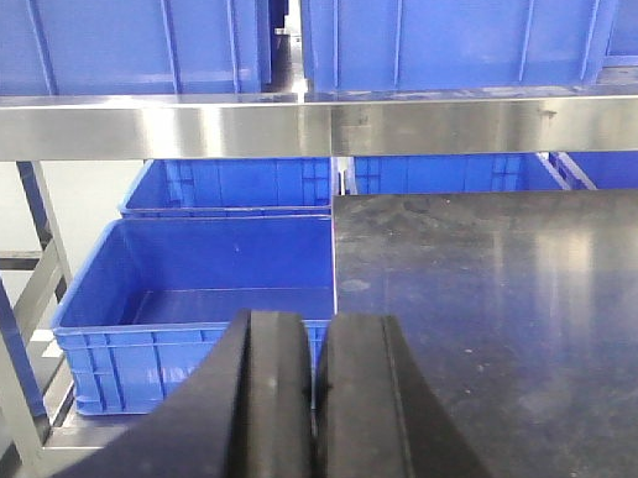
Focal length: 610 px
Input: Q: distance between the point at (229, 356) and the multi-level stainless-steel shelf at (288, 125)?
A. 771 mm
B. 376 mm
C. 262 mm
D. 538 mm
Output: D. 538 mm
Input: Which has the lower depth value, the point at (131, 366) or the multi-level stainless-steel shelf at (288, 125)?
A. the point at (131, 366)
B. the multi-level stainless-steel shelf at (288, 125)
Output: B. the multi-level stainless-steel shelf at (288, 125)
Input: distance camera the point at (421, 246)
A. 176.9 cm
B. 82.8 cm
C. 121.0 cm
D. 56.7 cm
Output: D. 56.7 cm
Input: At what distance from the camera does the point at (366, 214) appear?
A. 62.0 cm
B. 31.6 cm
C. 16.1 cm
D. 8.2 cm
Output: A. 62.0 cm
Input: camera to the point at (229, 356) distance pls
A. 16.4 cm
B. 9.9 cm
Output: B. 9.9 cm
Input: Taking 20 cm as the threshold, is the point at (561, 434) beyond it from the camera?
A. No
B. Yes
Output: B. Yes
